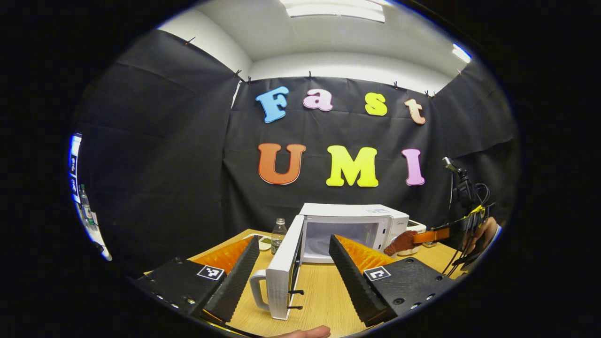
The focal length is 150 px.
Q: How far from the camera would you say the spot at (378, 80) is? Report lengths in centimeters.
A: 94.4 cm.
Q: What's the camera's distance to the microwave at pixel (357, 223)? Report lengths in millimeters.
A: 436 mm.
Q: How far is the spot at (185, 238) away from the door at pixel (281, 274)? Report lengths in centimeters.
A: 81.3 cm.
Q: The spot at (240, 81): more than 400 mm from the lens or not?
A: Yes.
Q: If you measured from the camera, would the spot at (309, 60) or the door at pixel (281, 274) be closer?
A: The door at pixel (281, 274).
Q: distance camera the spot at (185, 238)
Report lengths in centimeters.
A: 58.5 cm.
